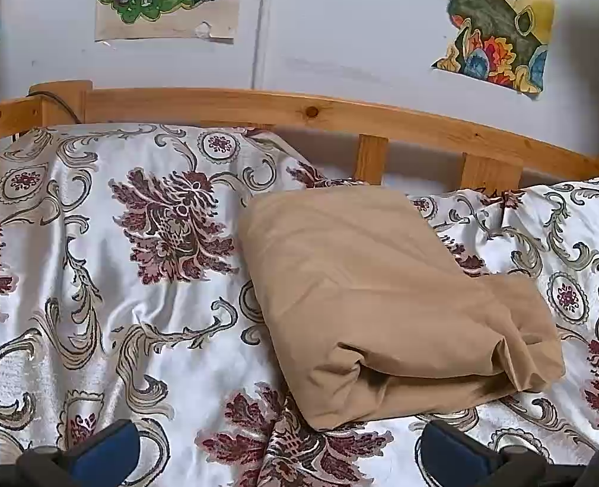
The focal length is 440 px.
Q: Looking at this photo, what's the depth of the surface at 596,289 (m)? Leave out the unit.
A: 0.497
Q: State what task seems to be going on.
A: Probably folding or picking up a tan cloth
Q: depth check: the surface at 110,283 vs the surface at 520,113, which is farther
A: surface at 520,113
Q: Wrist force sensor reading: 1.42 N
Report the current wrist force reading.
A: 1.42 N
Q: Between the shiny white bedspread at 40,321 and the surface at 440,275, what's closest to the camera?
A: shiny white bedspread at 40,321
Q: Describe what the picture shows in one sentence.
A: A folded tan cloth lies on a shiny white bedspread with dark red and brown floral patterns, in front of a wooden rail and a pale wall with colourful pictures on it, with gripper fingers visible at the bottom edge.
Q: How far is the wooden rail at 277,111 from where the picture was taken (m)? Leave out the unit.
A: 0.682
